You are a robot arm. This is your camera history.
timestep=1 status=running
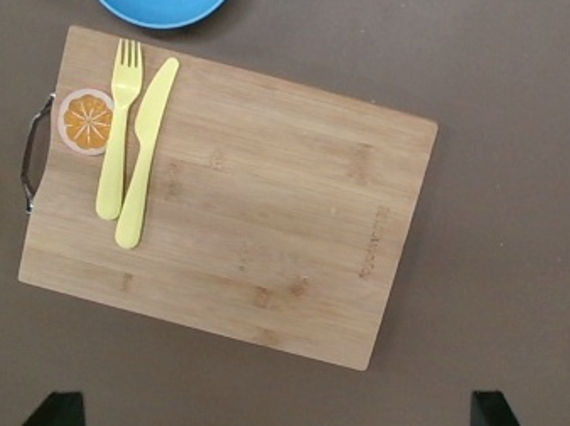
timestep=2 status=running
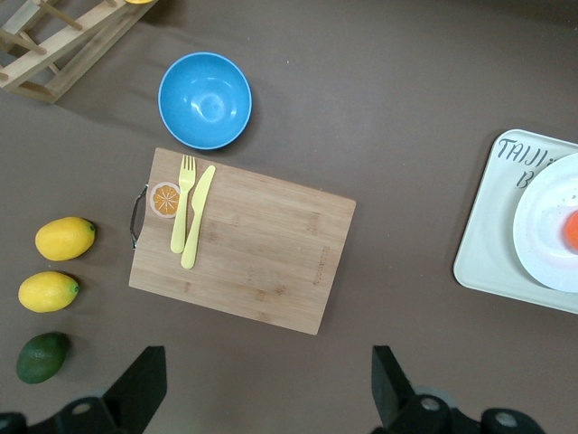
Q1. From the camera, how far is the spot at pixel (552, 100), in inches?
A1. 21.4 inches.

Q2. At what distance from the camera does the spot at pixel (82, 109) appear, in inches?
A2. 21.8 inches.

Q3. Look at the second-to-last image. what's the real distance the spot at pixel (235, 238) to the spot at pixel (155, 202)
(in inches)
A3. 3.0 inches.

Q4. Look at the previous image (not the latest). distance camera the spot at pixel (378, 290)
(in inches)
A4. 23.3 inches.

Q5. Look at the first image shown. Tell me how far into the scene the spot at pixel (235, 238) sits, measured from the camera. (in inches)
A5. 23.2 inches.

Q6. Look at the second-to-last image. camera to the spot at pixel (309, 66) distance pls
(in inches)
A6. 22.2 inches.

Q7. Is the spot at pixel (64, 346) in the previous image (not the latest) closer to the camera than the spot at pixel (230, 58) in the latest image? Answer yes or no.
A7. No.

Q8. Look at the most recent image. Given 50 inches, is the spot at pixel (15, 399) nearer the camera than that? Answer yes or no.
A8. Yes.

